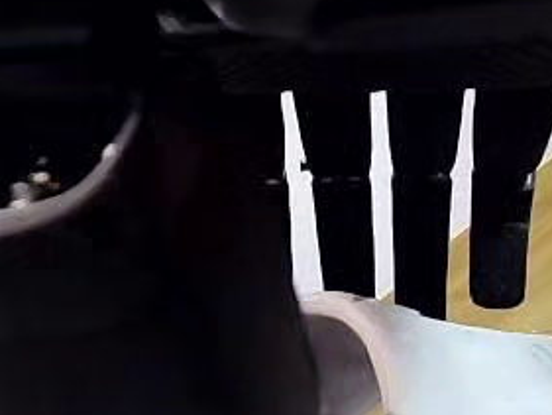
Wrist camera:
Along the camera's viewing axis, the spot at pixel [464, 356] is 8.7 cm out.
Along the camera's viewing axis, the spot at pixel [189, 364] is 5.8 cm out.
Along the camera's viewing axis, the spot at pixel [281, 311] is 6.2 cm out.
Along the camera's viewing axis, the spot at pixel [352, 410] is 9.1 cm out.
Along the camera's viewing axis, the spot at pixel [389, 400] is 8.4 cm out.
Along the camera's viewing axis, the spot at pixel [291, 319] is 6.5 cm out.
